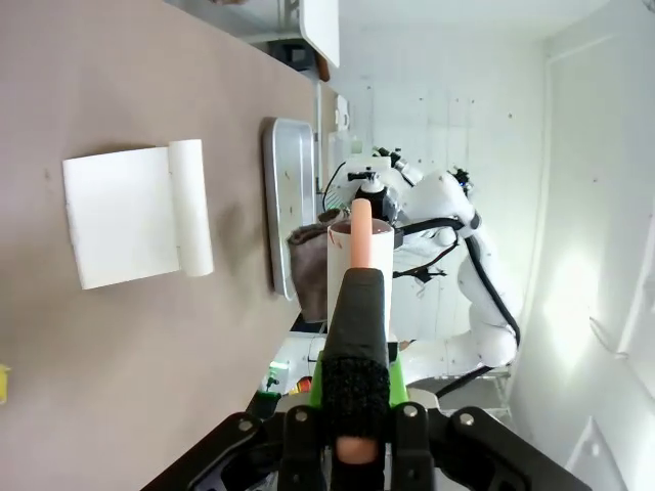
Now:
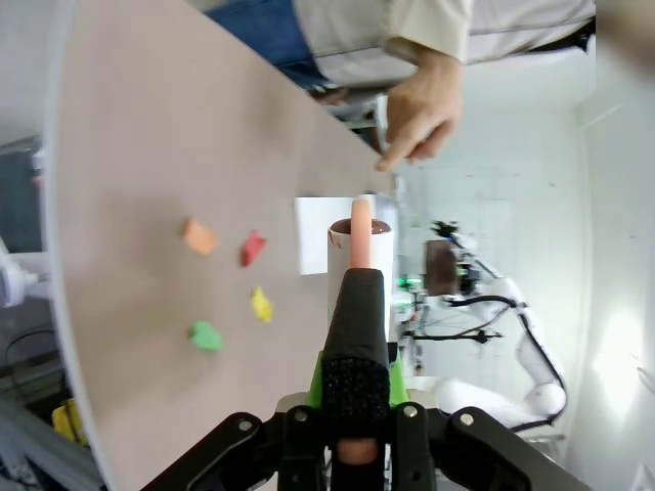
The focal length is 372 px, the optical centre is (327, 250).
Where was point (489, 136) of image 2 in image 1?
[445, 59]
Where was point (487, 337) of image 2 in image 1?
[431, 274]
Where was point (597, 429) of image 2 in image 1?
[544, 374]
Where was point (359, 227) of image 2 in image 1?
moved
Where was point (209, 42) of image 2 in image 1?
out of view
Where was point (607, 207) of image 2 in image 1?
[569, 146]
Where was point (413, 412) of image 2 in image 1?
on the gripper
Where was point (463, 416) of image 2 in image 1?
on the gripper
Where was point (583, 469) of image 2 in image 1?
[530, 412]
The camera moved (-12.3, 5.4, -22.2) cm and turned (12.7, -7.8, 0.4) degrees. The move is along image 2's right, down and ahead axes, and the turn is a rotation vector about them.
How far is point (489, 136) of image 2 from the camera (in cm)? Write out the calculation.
In image 1: (445, 59)
Lens distortion: too large to triangulate
Estimated depth ≈ 343.8 cm
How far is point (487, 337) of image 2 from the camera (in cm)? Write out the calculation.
In image 1: (431, 274)
Lens distortion: too large to triangulate
Estimated depth ≈ 242.9 cm
